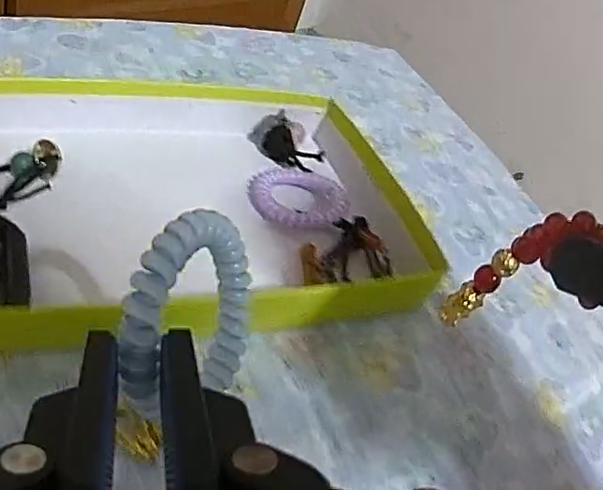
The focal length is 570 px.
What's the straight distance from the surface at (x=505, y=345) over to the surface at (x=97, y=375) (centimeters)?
27.5
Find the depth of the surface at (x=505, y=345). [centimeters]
32.1
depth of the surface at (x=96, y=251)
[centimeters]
25.3
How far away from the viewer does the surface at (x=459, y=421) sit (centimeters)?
27.0
